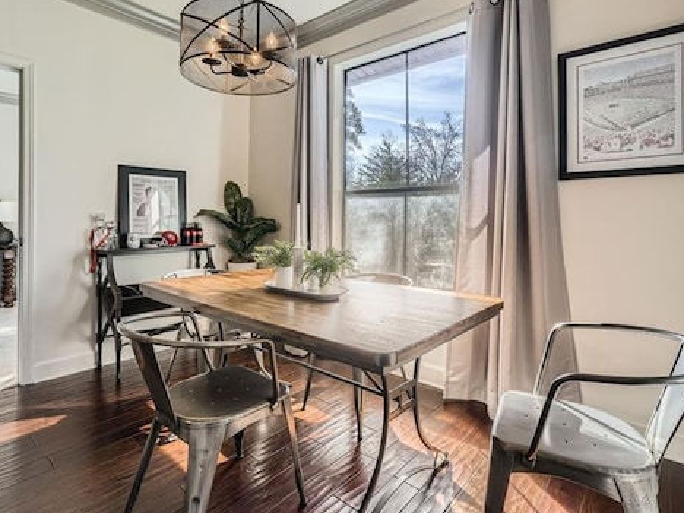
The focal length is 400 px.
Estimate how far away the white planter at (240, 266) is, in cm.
367.0
